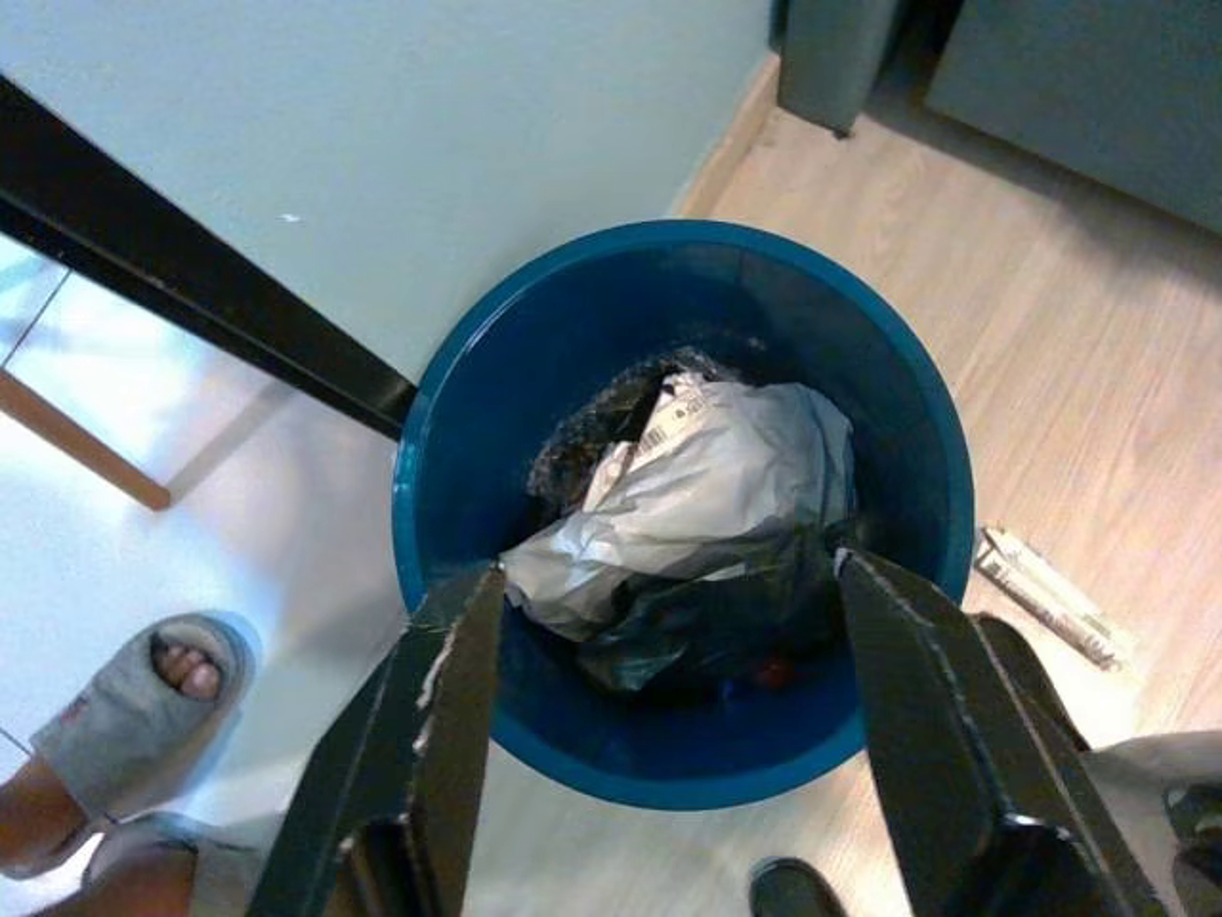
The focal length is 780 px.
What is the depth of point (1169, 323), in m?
0.644
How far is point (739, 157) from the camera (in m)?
0.728
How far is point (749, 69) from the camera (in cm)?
65.7
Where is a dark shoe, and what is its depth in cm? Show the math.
Position in the image: (787, 887)
Endpoints: (751, 887), (829, 887)
Size in pixels = 829 − 751 = 78 px
True size ≈ 5.9 cm
Depth = focal length × true size / size in pixels = 780 × 5.9 / 78 = 59.0 cm
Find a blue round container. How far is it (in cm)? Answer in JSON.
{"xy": [625, 295], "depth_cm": 49.5}
